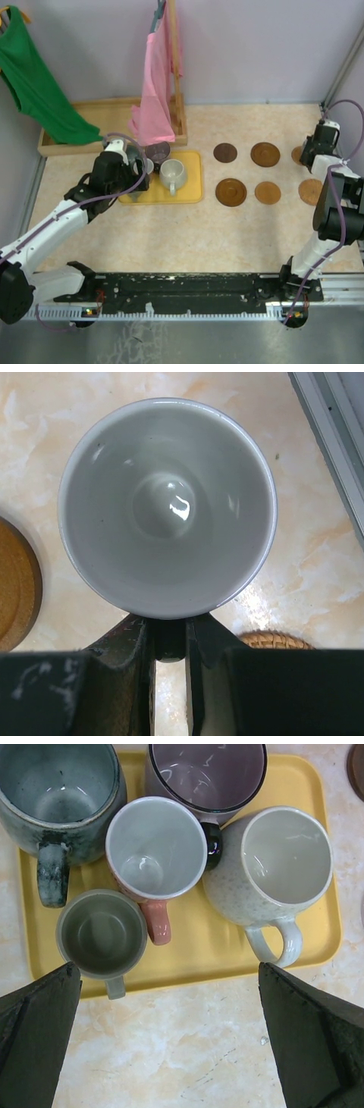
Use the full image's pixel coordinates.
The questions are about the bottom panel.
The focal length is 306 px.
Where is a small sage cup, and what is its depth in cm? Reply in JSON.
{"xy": [101, 933], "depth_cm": 27.1}
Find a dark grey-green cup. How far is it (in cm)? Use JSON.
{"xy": [54, 783], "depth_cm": 25.9}
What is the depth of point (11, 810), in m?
0.18
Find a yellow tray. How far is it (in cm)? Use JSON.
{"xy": [210, 958], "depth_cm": 29.5}
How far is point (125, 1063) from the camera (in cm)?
27.5
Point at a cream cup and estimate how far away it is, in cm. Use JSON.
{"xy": [287, 857], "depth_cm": 26.6}
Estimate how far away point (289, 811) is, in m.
0.23
